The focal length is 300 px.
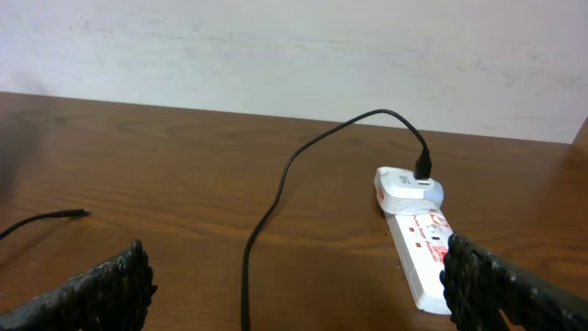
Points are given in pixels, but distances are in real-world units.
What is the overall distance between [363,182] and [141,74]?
1.563 feet

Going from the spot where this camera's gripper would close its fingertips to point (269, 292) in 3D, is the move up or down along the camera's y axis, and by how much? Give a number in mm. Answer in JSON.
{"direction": "down", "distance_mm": 83}

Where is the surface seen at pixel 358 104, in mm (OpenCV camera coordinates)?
(136, -121, 602)

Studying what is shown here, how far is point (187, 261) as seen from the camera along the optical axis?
0.967ft

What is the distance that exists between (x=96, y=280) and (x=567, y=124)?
81.8cm

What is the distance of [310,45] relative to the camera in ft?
1.795

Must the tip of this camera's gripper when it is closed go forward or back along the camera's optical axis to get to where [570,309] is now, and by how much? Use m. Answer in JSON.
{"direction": "back", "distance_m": 0.037}

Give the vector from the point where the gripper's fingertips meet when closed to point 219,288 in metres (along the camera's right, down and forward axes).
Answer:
(-0.066, 0.079, 0.177)

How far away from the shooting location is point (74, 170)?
41.2 centimetres

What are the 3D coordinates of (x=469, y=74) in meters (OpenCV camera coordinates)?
(0.340, -0.170, 0.563)

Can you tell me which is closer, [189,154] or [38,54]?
[189,154]

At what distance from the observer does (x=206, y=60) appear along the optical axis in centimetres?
56.8

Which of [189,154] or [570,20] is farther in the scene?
[570,20]

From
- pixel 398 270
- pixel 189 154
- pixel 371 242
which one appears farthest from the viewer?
pixel 189 154

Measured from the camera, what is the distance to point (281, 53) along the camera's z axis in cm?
55.7

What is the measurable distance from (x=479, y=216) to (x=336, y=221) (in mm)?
200

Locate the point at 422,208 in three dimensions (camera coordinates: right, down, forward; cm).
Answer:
(15.1, 5.1, 34.3)

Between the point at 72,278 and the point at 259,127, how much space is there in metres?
0.376

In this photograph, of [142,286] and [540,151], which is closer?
[142,286]

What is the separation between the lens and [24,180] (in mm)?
388

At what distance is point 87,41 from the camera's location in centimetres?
56.0

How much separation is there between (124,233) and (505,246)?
1.435ft

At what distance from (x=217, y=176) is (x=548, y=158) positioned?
0.605 metres

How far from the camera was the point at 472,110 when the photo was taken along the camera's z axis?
59.9cm

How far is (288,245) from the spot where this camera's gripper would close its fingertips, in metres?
0.234

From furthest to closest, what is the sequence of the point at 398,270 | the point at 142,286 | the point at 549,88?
the point at 549,88 > the point at 398,270 > the point at 142,286

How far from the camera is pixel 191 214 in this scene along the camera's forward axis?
1.157 feet
